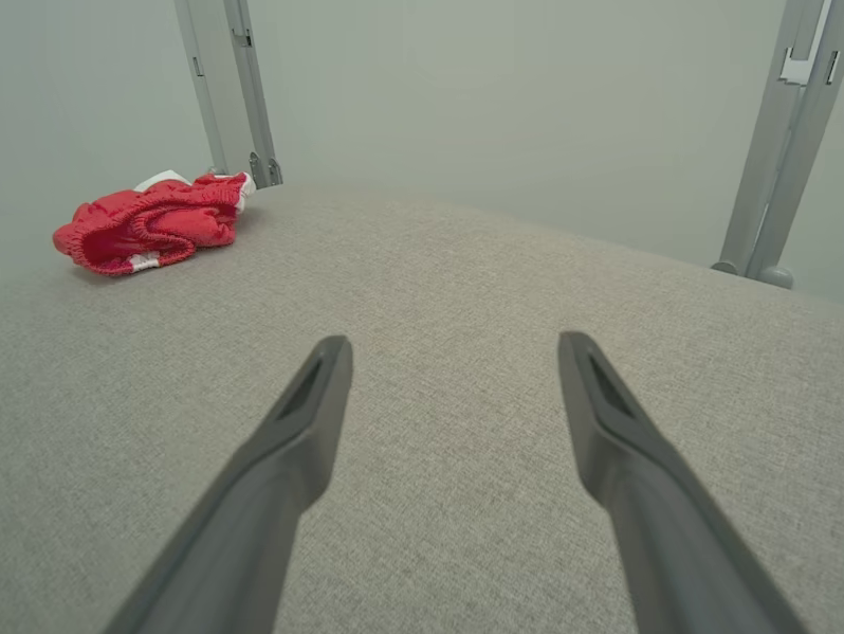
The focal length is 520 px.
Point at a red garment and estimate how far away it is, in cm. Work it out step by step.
Pixel: (142, 229)
Endpoints: (145, 191), (163, 264)
Apparent size = sqrt((163 - 145)**2 + (264 - 191)**2) = 75 px
Actual size ~ 6.6 cm
Depth = focal length * actual size / apparent size = 520 * 6.6 / 75 = 45.8 cm
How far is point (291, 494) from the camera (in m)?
0.078
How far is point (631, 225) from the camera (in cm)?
77.1
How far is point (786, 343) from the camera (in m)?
0.322
